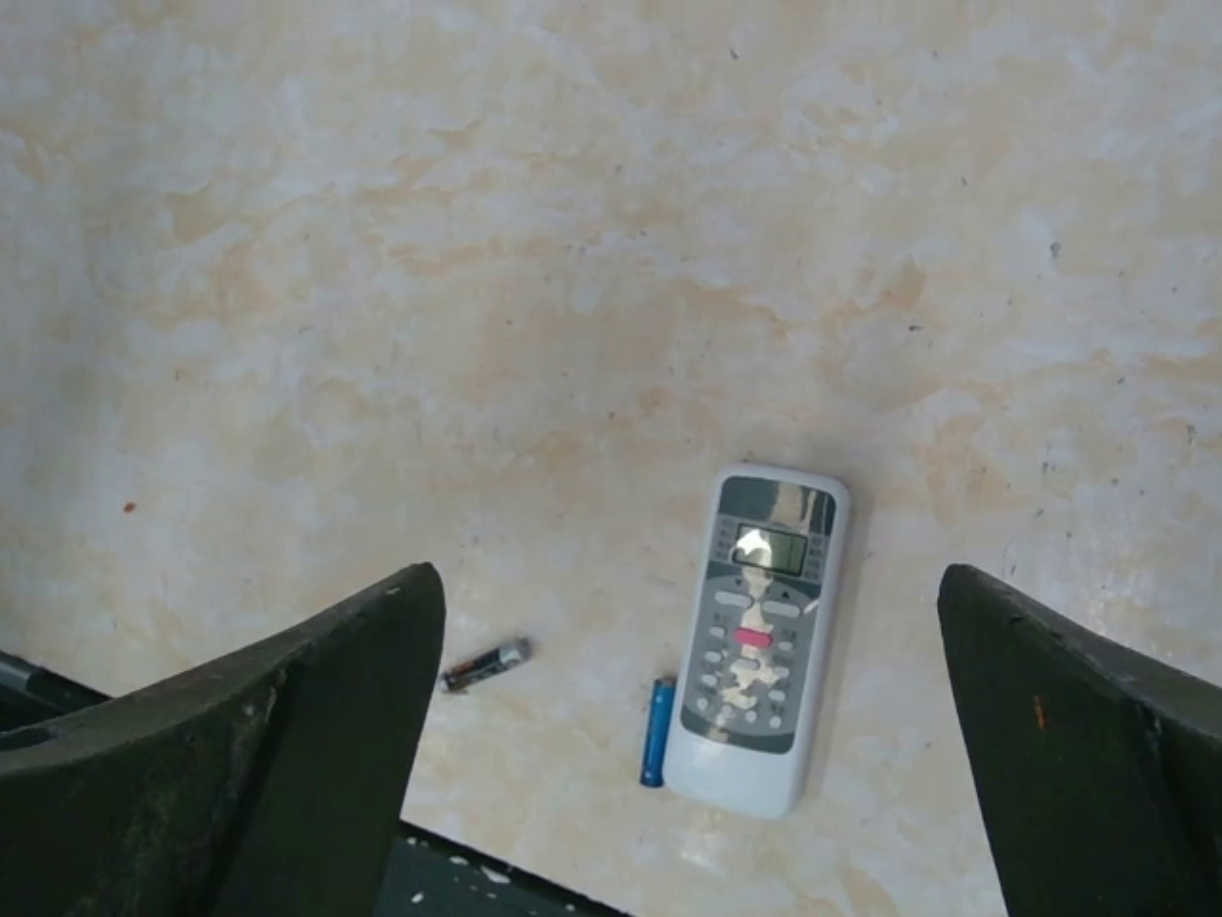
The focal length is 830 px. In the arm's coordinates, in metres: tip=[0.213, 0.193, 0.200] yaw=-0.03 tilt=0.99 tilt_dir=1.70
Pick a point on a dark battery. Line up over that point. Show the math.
Dark battery: at (484, 661)
Where the gripper would land: (807, 564)
Gap right in the picture ~ -0.141 m
Gap up in the picture ~ -0.042 m
Picture right, in the arm's axes = (cos(yaw), sin(yaw)) = (cos(-0.03), sin(-0.03)) = (1.000, -0.030)
Picture up, in the arm's axes = (-sin(yaw), cos(yaw)) = (0.030, 1.000)
Move = gap right * picture right + gap up * picture up = -0.141 * (1.000, -0.030) + (-0.042) * (0.030, 1.000) = (-0.142, -0.038) m
Goal = tip + move = (0.213, 0.193) + (-0.142, -0.038) = (0.071, 0.155) m
Distance to move = sqrt((-0.142)**2 + (-0.038)**2) = 0.147 m
Already lined up (within 0.02 m)? 0.147 >= 0.02, so no
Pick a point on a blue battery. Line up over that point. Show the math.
Blue battery: at (661, 730)
Where the gripper would land: (807, 564)
Gap right in the picture ~ -0.062 m
Gap up in the picture ~ -0.068 m
Picture right, in the arm's axes = (cos(yaw), sin(yaw)) = (cos(-0.03), sin(-0.03)) = (1.000, -0.030)
Picture up, in the arm's axes = (-sin(yaw), cos(yaw)) = (0.030, 1.000)
Move = gap right * picture right + gap up * picture up = -0.062 * (1.000, -0.030) + (-0.068) * (0.030, 1.000) = (-0.064, -0.066) m
Goal = tip + move = (0.213, 0.193) + (-0.064, -0.066) = (0.149, 0.127) m
Distance to move = sqrt((-0.064)**2 + (-0.066)**2) = 0.092 m
Already lined up (within 0.02 m)? 0.092 >= 0.02, so no
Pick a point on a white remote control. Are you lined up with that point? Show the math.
White remote control: at (762, 637)
Where the gripper would land: (807, 564)
Gap right in the picture ~ -0.018 m
Gap up in the picture ~ -0.028 m
Picture right, in the arm's axes = (cos(yaw), sin(yaw)) = (cos(-0.03), sin(-0.03)) = (1.000, -0.030)
Picture up, in the arm's axes = (-sin(yaw), cos(yaw)) = (0.030, 1.000)
Move = gap right * picture right + gap up * picture up = -0.018 * (1.000, -0.030) + (-0.028) * (0.030, 1.000) = (-0.019, -0.027) m
Goal = tip + move = (0.213, 0.193) + (-0.019, -0.027) = (0.194, 0.166) m
Distance to move = sqrt((-0.019)**2 + (-0.027)**2) = 0.033 m
Lined up (within 0.02 m)? 0.033 >= 0.02, so no
